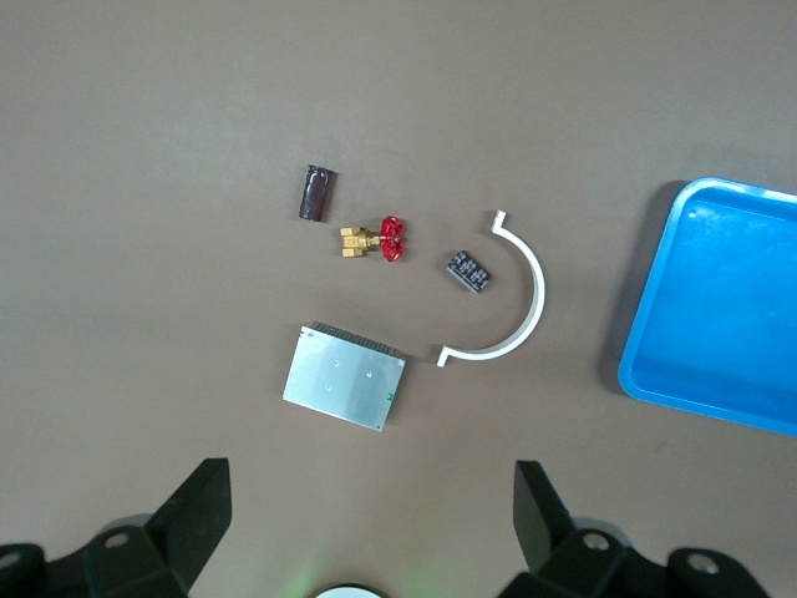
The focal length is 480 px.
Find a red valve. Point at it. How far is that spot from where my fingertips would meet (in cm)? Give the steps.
Where the fingertips would meet: pixel (372, 486), depth ≈ 16.4 cm
Red valve: pixel (391, 236), depth ≈ 54.2 cm
Forward = object depth − fingertip depth = 54.2 − 16.4 = 37.8 cm
Right of the fingertips ≈ -0.2 cm
Down from the fingertips ≈ -13.9 cm
Total distance = √(forward² + right² + down²) = √(37.8² + (-0.2)² + (-13.9)²) = 40.3 cm
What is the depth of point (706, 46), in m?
0.521
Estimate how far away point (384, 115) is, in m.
0.557
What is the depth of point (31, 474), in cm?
68.4
